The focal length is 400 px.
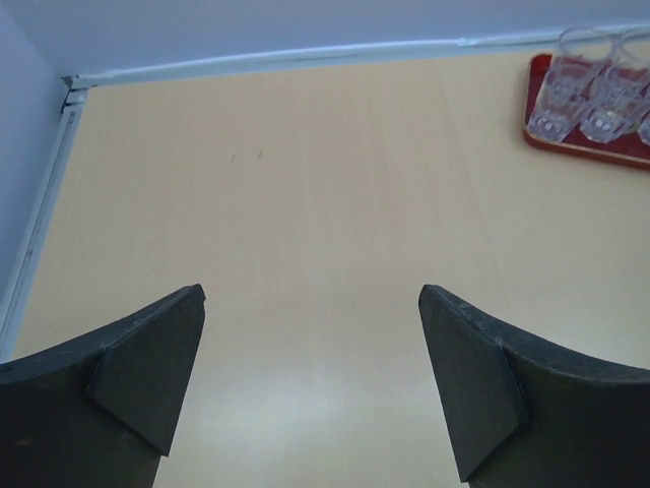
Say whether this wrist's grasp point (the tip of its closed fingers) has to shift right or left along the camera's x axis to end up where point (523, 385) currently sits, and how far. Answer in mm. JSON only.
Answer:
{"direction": "right", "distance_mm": 43}

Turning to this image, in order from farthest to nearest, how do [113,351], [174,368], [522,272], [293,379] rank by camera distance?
1. [522,272]
2. [293,379]
3. [174,368]
4. [113,351]

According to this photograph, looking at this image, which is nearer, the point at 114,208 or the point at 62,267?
the point at 62,267

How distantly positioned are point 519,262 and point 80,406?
0.425 metres

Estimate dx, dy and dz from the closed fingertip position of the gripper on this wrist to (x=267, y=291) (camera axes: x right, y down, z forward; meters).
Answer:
(-0.057, 0.027, 0.266)

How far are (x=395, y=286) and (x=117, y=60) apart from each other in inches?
20.87

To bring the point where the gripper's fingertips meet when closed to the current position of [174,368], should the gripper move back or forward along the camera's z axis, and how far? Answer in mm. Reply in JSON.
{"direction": "back", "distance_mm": 28}

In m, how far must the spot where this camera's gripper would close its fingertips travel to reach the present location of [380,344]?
0.254

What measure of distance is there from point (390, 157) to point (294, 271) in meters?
0.191

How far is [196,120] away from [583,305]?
0.510 metres

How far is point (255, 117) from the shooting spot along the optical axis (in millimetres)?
532

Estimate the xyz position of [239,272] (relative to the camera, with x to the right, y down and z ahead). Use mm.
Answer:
(-95, 25, 426)

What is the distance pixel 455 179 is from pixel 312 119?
0.201 meters

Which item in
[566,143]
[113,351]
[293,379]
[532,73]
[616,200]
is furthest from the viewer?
[532,73]

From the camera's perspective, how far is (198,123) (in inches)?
20.90

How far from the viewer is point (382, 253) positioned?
1.411 feet

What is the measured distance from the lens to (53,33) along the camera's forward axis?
543 millimetres

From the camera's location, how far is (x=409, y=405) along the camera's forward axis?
1.177ft

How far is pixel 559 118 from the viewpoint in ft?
1.581

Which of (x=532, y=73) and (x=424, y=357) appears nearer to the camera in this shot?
(x=424, y=357)

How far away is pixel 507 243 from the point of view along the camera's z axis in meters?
0.430

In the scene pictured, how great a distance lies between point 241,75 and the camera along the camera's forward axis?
0.571 m

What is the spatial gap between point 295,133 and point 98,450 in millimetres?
474

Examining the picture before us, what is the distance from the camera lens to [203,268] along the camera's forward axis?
43.0 cm

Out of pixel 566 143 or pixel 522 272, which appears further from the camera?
pixel 566 143

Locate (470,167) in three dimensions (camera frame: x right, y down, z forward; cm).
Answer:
(17.3, -10.0, 48.0)

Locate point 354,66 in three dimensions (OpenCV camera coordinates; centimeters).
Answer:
(3.9, -26.4, 57.1)
